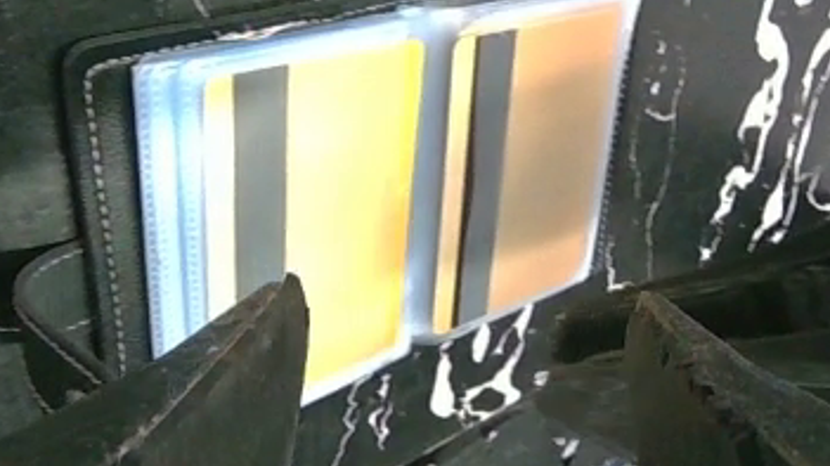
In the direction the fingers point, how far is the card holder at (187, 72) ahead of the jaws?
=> 4.4 centimeters or so.
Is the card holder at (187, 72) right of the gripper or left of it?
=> Left.
